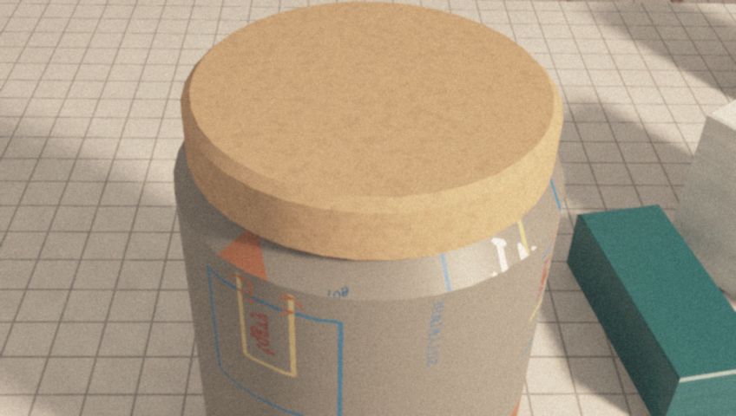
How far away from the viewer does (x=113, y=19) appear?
0.448 metres

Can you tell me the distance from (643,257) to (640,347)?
3.2cm

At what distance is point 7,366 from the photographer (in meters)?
0.275

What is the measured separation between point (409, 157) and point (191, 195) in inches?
1.86

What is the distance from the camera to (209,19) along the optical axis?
451 millimetres

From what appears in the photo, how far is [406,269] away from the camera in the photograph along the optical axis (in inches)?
6.46

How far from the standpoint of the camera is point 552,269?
31.5 centimetres

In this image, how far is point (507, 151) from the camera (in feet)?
0.544

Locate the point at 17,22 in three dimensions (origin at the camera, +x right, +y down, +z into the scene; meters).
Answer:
(-0.174, -0.092, 0.442)

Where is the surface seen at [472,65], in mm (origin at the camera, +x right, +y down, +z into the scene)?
(22, -30, 190)

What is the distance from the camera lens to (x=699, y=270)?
11.08 inches

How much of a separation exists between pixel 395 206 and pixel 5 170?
9.67 inches

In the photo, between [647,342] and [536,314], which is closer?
[536,314]

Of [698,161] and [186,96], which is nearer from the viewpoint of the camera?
[186,96]

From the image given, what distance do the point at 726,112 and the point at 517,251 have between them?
0.484 ft

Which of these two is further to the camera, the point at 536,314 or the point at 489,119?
the point at 536,314

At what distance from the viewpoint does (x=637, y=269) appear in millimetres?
281
